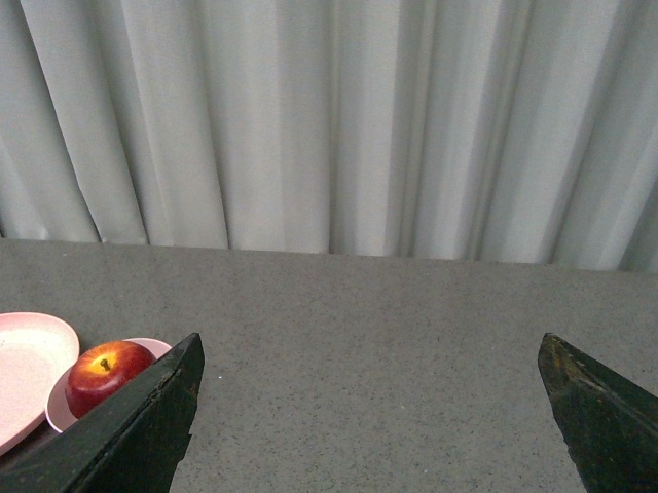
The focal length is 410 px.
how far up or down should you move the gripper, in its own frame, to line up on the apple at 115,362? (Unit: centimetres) down: 20.5 centimetres
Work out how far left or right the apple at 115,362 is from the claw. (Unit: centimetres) left: 20.5 centimetres
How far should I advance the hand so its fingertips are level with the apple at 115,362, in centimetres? 19.5 centimetres
